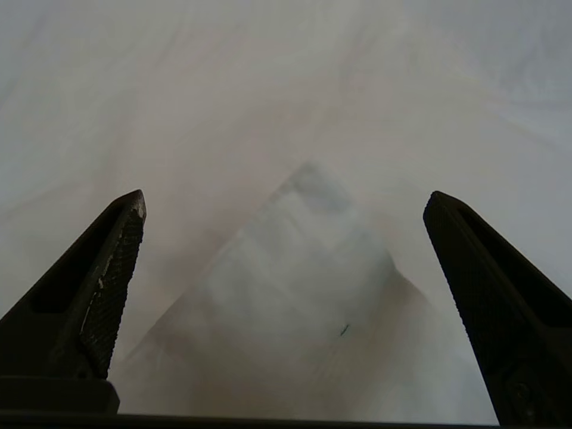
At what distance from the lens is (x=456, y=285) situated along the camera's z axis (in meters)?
0.105

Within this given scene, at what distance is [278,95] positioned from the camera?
214 mm

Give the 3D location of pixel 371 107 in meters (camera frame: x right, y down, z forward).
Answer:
(0.045, -0.057, 0.213)

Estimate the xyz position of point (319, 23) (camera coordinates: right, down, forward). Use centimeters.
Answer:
(1.7, -10.1, 20.8)

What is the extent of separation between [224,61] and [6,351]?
19.3cm

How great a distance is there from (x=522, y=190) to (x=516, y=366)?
14.7cm

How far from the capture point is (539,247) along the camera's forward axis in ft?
0.626

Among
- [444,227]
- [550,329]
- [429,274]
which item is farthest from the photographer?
[429,274]

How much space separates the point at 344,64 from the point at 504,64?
0.250ft

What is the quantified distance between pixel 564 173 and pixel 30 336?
0.761ft

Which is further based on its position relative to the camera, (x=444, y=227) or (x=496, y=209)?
(x=496, y=209)

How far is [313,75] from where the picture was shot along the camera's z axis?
216 millimetres

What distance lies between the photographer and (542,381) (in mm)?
73

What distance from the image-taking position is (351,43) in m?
0.207

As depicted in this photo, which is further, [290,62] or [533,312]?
[290,62]

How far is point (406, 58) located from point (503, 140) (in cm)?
6.4

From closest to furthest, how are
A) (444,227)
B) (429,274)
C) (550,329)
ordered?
(550,329)
(444,227)
(429,274)

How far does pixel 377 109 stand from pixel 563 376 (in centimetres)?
16.7

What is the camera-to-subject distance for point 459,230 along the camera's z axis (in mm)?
105

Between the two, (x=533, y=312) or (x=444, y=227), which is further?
(x=444, y=227)

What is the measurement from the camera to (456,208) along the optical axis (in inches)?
4.42

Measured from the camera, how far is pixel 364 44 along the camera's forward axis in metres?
0.206

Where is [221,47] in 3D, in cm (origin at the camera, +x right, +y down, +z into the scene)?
(-3.7, -9.5, 22.0)
